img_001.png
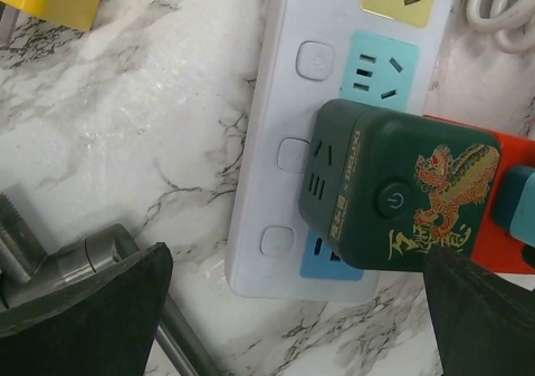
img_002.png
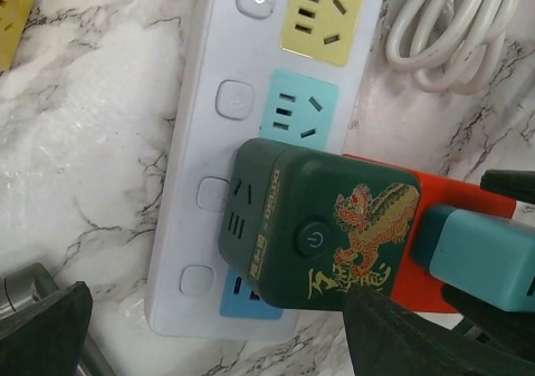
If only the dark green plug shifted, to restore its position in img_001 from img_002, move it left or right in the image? Right
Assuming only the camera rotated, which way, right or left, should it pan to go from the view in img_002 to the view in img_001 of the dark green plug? Left
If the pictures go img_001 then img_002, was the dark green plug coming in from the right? Yes
